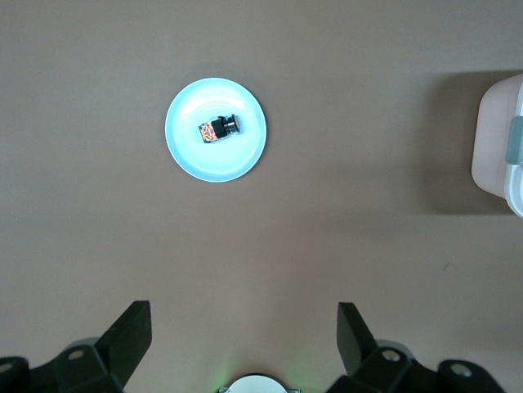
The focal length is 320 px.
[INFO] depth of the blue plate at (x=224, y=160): 59.6 cm
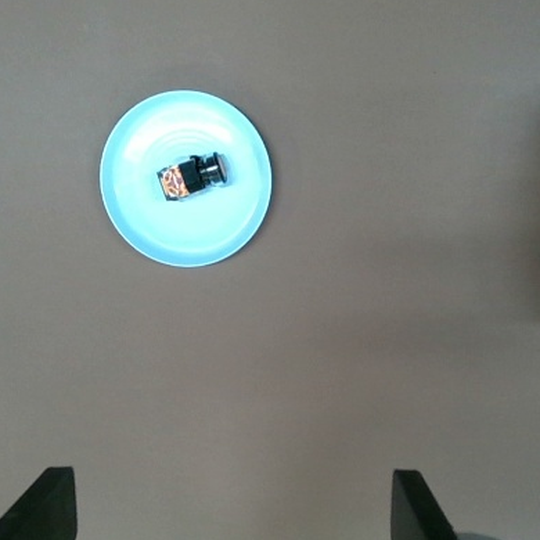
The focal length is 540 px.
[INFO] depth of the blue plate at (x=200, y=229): 59.7 cm
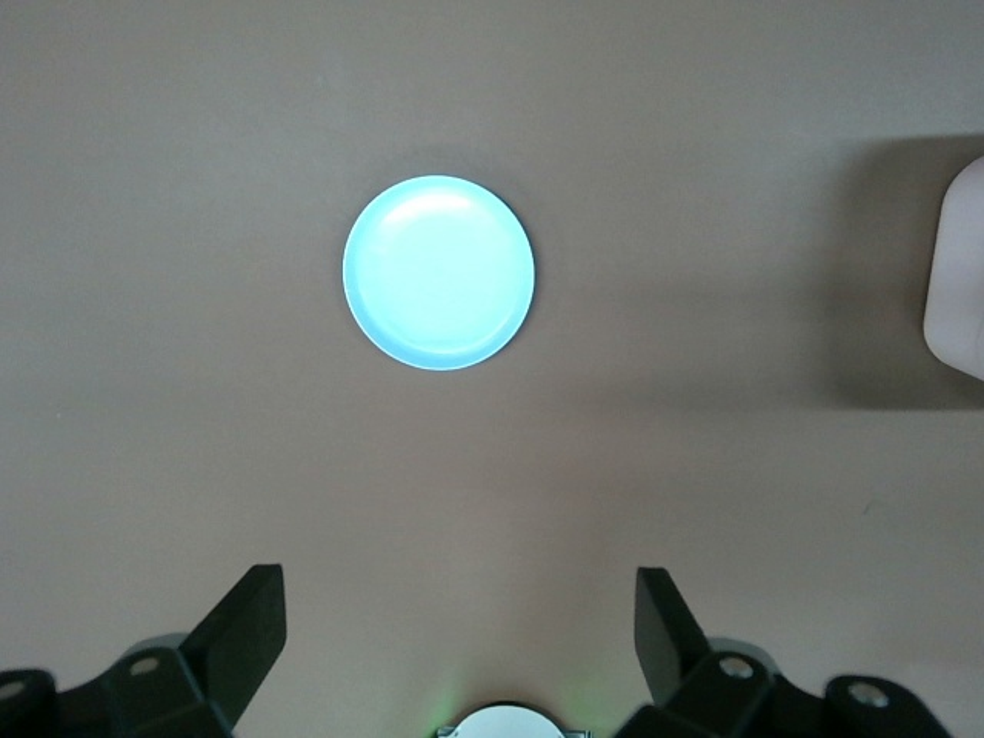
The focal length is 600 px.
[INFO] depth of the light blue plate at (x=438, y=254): 57.9 cm
